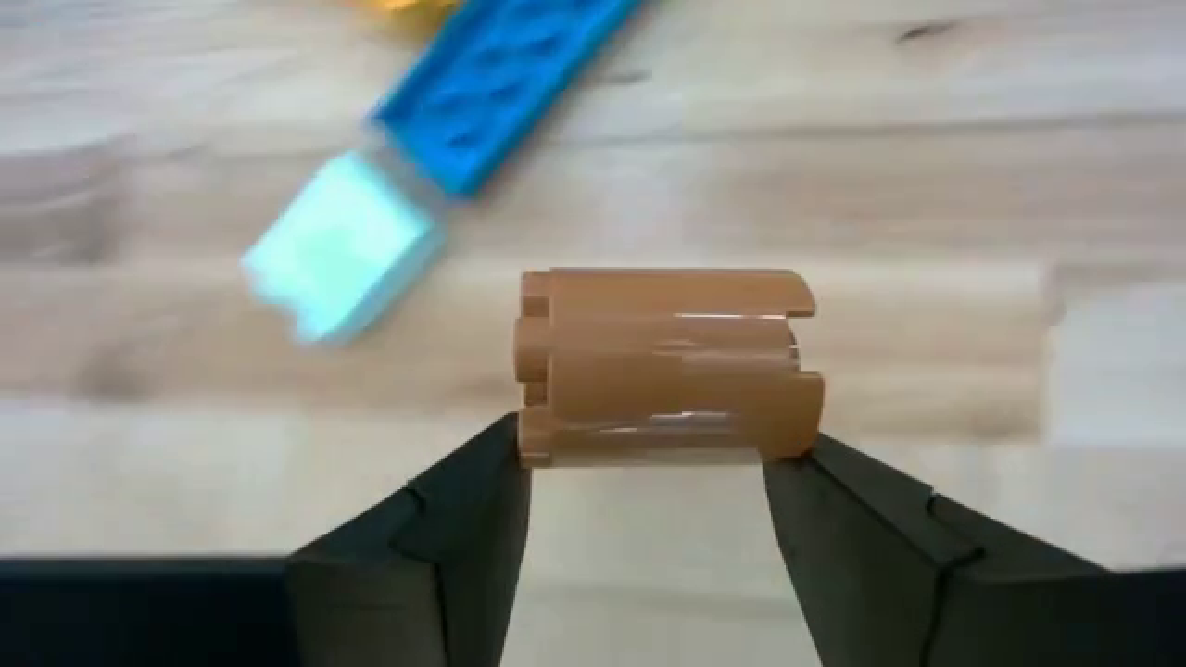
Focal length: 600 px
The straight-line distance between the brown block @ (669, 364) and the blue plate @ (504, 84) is 4.0 inches.
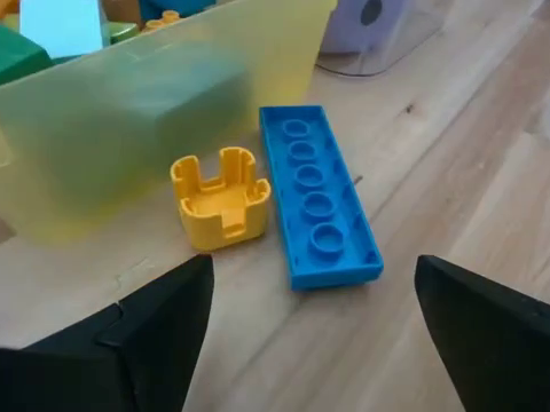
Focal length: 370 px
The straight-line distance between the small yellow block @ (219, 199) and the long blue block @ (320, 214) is 1.6 inches.
